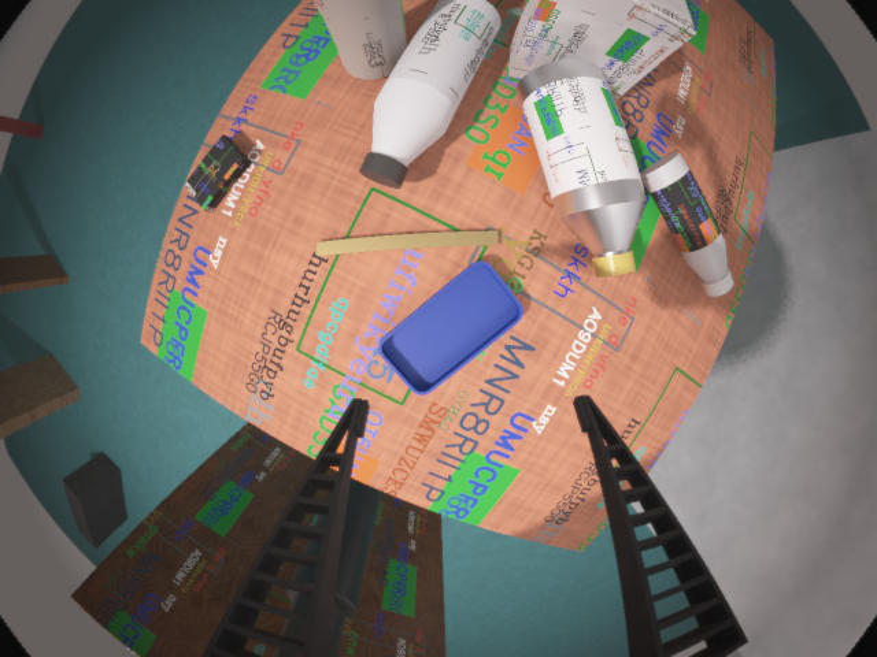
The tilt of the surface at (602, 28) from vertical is 0 degrees.
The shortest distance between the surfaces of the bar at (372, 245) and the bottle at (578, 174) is 4 centimeters.
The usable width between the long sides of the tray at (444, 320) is 5 centimeters.
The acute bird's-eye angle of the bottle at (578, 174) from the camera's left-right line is 76 degrees.
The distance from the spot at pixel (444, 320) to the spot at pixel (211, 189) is 22 centimeters.
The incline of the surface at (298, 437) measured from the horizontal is 0 degrees.
